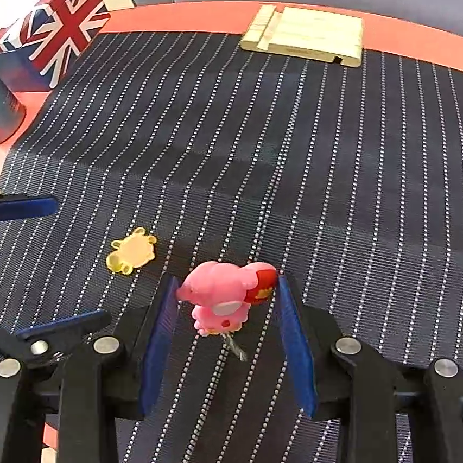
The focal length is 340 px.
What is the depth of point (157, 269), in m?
0.241
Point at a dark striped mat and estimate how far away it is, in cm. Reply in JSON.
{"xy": [333, 175], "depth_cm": 25.2}
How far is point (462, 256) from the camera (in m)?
0.201
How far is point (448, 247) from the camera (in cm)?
20.6
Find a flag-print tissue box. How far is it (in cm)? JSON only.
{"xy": [51, 26], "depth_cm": 33.6}
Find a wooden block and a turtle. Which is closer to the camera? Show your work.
Wooden block: pixel (303, 37), depth ≈ 31.3 cm
Turtle: pixel (132, 254), depth ≈ 23.7 cm
Compare the depths: 23.7 < 31.3
Closer: turtle
